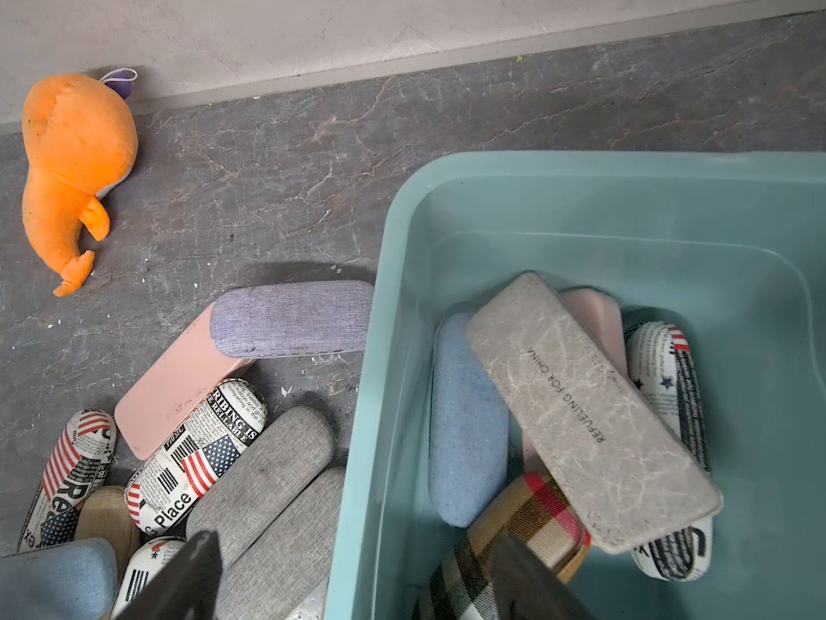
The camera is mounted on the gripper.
Along the tool axis, the plaid case located at column 454, row 619 sits beyond the tool tip by 80 millimeters.
Along the tool axis, the pink case located at column 190, row 367 sits beyond the tool tip by 256 millimeters.
Along the tool axis, the teal-green plastic storage tub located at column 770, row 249 sits beyond the tool tip by 131 millimeters.
For a straight-on approach to the plaid case located at column 454, row 619, shift the end effector 59 millimeters to the right and 175 millimeters down.
In the gripper's camera frame, the direction toward the teal-green plastic storage tub is up.
Lining my fingers up with the pink case located at column 190, row 367 takes a sideways move of 169 millimeters to the left.
